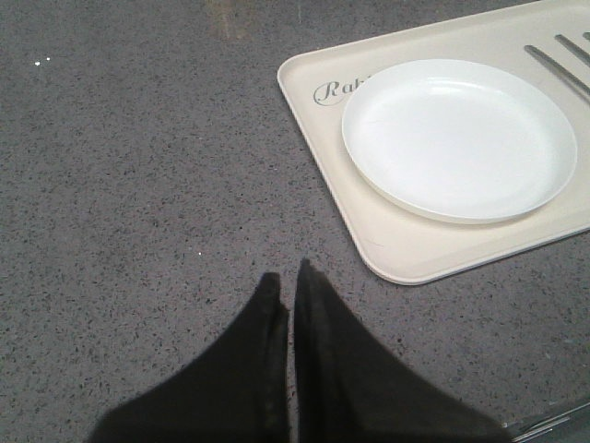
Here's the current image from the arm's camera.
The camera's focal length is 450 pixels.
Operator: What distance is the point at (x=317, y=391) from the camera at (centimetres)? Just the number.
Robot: 7.8
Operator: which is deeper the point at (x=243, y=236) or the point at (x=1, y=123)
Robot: point at (x=1, y=123)
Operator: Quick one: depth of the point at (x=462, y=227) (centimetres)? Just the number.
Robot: 33.7
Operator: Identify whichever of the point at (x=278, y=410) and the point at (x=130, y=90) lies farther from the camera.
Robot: point at (x=130, y=90)
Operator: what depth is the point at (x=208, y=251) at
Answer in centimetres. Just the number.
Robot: 33.2
